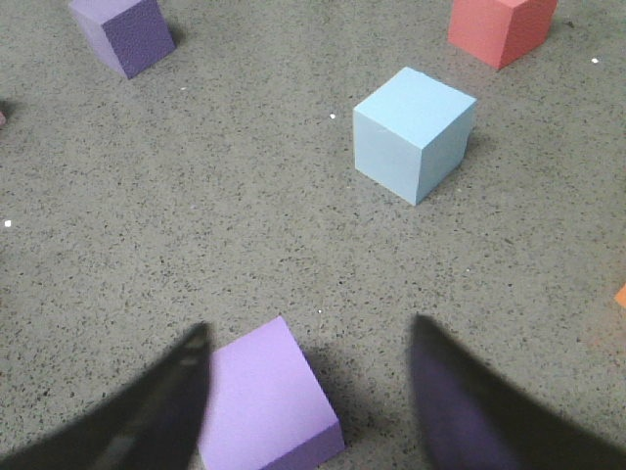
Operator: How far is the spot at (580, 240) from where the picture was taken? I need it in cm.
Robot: The distance between the lens and the spot at (580, 240) is 32.5 cm.
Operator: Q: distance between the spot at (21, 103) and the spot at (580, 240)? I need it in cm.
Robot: The distance separating the spot at (21, 103) and the spot at (580, 240) is roughly 50.2 cm.
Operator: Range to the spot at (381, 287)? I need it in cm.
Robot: The distance between the lens and the spot at (381, 287) is 31.9 cm.
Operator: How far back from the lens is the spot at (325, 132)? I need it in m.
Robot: Measured from the camera, the spot at (325, 132) is 0.408 m away.
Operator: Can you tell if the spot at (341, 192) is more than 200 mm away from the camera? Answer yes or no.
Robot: yes
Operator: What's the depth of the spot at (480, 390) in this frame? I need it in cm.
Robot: The distance between the lens and the spot at (480, 390) is 8.3 cm.
